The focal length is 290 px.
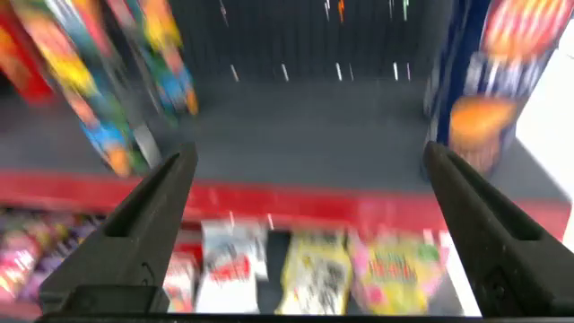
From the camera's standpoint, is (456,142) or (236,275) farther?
(236,275)

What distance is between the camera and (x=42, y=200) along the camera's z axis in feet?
1.269

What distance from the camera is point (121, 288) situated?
0.065 metres

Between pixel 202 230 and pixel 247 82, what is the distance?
1.417 feet

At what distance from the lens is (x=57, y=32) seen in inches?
9.73

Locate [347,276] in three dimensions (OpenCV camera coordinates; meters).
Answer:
(0.133, 0.258, 0.674)

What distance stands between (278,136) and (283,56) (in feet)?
0.695

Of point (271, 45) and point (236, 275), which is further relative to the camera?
point (236, 275)

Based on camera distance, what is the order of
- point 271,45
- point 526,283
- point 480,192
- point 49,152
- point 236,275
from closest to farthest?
point 526,283
point 480,192
point 49,152
point 271,45
point 236,275

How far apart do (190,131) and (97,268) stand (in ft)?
1.276

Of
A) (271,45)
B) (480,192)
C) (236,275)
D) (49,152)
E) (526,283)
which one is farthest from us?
(236,275)

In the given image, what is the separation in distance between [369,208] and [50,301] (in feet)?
0.937

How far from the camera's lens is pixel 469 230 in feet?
0.314

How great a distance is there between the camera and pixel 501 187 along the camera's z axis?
306mm

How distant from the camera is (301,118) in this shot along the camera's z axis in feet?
1.477

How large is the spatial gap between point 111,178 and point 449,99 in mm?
375

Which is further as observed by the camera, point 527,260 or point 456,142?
point 456,142

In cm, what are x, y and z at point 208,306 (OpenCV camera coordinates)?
(-17.4, 31.3, 64.7)

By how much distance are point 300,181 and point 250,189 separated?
5.5 cm

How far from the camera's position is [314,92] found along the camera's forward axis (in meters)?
0.524

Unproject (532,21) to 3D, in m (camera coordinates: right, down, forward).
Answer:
(0.164, -0.096, 0.202)

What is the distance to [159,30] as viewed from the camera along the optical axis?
40.2 cm

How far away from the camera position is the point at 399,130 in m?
0.408
